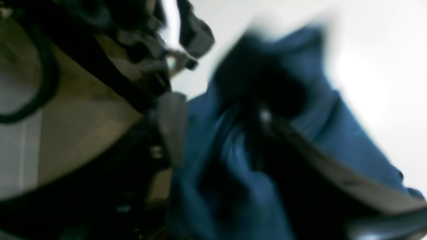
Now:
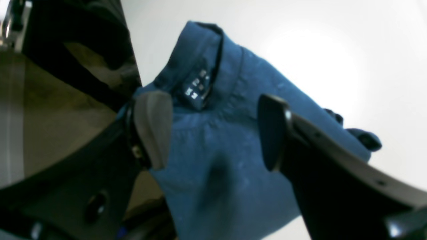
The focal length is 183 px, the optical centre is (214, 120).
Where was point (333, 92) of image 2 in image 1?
[379, 132]
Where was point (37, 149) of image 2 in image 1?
[55, 134]
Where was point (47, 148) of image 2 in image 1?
[65, 134]
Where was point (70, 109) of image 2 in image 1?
[90, 98]
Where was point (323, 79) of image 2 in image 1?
[370, 116]
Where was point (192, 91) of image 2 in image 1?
moved
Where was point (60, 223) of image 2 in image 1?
on the gripper
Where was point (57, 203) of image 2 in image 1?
on the gripper
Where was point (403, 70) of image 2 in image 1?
out of view
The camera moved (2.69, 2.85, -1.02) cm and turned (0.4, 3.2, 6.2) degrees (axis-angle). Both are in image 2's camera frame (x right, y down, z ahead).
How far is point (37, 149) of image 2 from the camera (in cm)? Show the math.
In image 1: (55, 134)
Lens distortion: small
Corrected for the turn = (55, 134) rotated by (-0.4, -3.2, -6.2) degrees = (39, 155)
Parallax in y = 155 - 149 = 6 px, too small to triangulate
Depth by eye ≈ 109.4 cm
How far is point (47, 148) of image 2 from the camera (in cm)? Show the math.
In image 1: (65, 134)
Lens distortion: small
Corrected for the turn = (65, 134) rotated by (-0.4, -3.2, -6.2) degrees = (50, 153)
Parallax in y = 153 - 148 = 5 px, too small to triangulate
Depth by eye ≈ 108.8 cm
